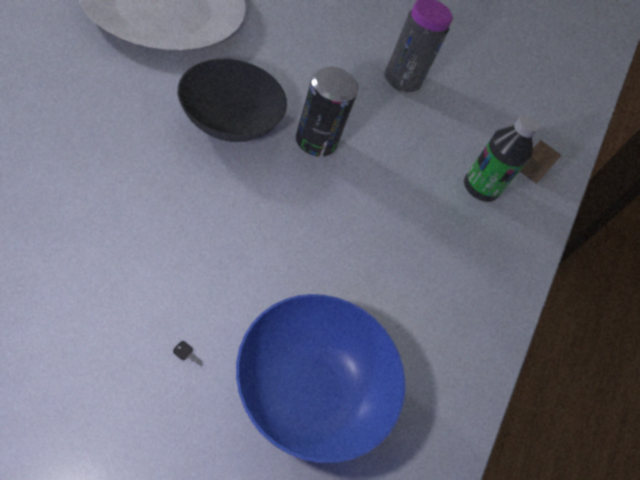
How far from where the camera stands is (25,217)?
0.690 metres

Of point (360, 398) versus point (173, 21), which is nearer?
point (360, 398)

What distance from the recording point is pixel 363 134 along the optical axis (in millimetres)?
905

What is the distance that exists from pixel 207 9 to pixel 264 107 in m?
0.249

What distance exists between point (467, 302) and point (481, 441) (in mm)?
185

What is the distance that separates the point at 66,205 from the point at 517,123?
607 mm

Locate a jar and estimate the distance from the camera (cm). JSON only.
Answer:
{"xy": [418, 45], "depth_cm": 90.1}

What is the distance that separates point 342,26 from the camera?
1047 mm

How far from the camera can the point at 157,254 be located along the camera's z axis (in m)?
0.704

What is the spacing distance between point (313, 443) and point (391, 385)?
106 millimetres

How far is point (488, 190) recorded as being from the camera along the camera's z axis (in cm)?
86.4

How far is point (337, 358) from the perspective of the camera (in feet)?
2.221

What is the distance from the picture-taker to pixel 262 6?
1.024 m

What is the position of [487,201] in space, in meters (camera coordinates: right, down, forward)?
(0.260, -0.060, 0.886)

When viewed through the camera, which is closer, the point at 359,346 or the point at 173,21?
the point at 359,346

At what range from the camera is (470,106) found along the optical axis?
39.63 inches

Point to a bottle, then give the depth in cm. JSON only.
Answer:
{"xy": [501, 160], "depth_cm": 81.5}

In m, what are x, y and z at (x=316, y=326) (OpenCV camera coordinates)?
(-0.004, 0.102, 0.675)

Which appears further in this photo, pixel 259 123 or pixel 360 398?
pixel 259 123
